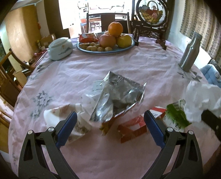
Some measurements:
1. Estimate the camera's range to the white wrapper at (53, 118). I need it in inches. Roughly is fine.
It's 5 inches away.
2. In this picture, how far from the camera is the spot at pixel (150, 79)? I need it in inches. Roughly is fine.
Somewhere near 10 inches.
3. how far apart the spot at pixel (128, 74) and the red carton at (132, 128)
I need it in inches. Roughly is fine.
roughly 7 inches
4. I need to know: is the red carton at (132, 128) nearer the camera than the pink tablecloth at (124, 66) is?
Yes
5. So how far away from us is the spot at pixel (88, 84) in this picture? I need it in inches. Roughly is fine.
The depth is 9 inches.
